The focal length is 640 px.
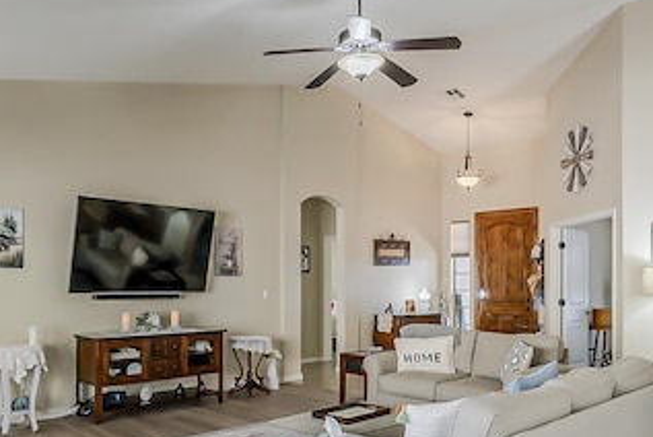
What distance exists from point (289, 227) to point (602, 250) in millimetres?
4300

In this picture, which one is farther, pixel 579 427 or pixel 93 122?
pixel 93 122

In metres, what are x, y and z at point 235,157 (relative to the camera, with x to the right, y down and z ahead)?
(-1.08, -0.69, 7.50)

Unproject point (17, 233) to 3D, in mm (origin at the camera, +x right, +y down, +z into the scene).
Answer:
(-2854, 148, 5698)

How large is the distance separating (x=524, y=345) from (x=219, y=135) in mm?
4035

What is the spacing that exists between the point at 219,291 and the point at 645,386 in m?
4.81

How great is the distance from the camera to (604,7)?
20.9 feet

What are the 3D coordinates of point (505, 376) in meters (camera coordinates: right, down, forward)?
(1.44, 1.29, 5.19)

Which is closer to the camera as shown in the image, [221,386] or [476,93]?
[221,386]

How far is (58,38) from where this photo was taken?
193 inches

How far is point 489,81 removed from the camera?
26.2 feet

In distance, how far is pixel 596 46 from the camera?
7.11 m

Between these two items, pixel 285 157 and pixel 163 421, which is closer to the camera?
pixel 163 421

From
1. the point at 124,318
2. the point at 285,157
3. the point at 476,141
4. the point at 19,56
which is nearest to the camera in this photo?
the point at 19,56

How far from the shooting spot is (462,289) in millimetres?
10660

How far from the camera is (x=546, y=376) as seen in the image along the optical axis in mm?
3201

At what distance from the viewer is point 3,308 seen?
5.56 metres

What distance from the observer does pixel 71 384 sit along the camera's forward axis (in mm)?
5943

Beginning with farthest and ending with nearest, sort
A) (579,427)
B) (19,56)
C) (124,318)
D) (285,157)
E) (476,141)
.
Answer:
(476,141), (285,157), (124,318), (19,56), (579,427)

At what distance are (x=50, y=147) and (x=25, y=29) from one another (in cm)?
158

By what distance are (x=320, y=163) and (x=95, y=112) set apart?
3086mm

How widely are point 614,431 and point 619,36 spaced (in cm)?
482

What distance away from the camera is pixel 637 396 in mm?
3227
